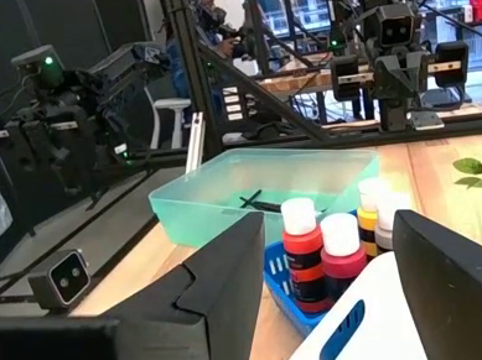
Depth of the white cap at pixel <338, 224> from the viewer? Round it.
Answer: 30 centimetres.
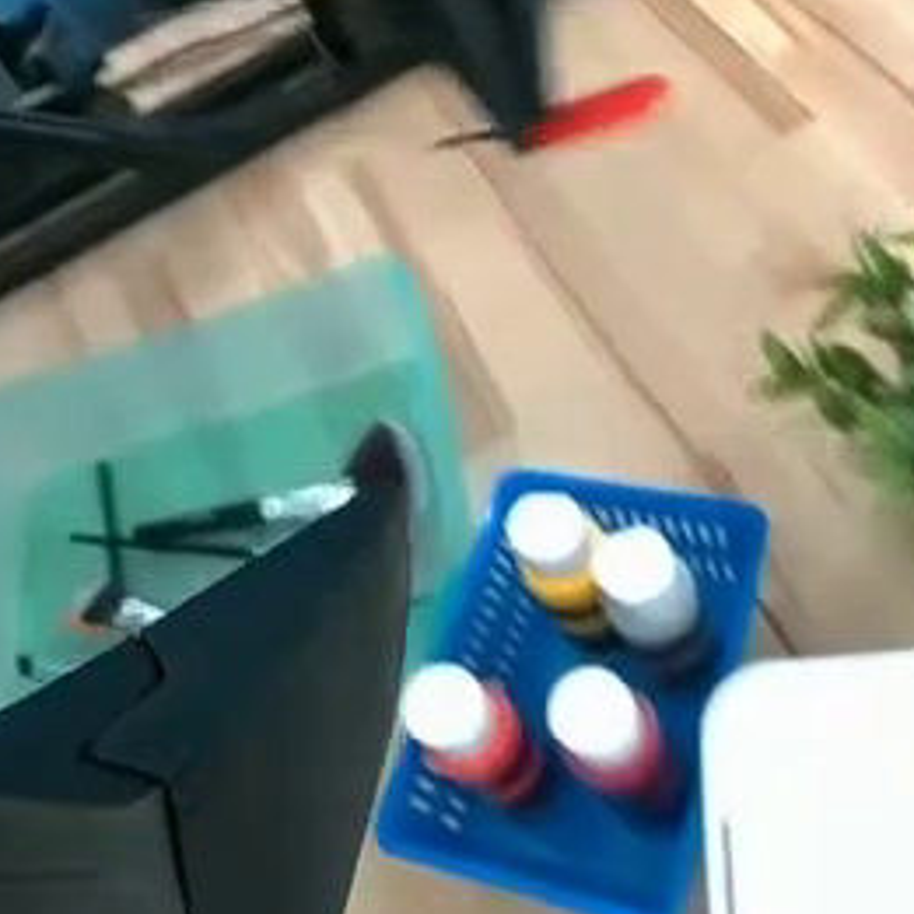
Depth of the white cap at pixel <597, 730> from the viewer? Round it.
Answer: 36 centimetres.
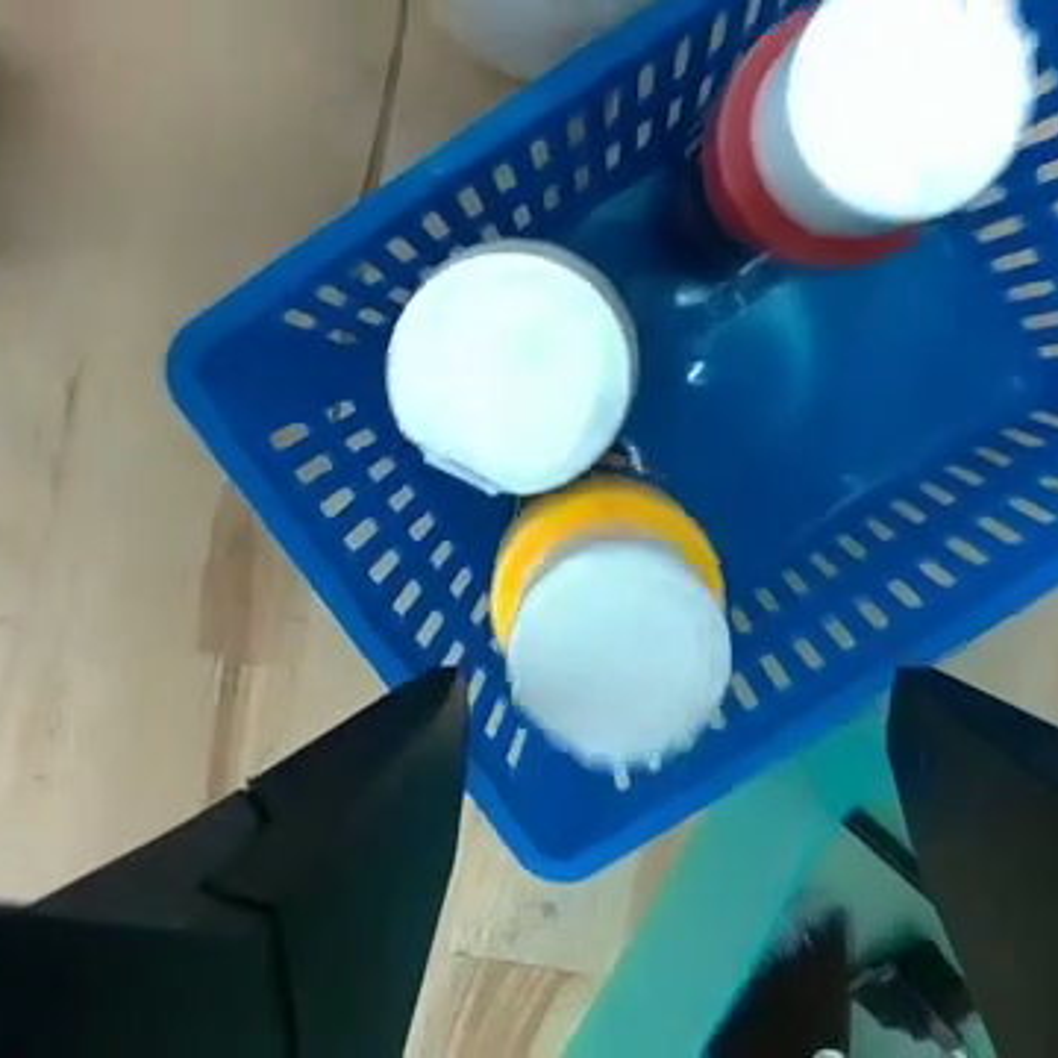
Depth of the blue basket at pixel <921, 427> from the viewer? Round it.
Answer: 21 centimetres.
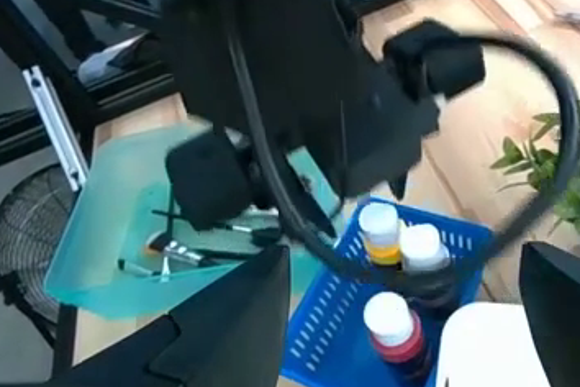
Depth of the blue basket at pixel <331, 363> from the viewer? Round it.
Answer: 41 centimetres.
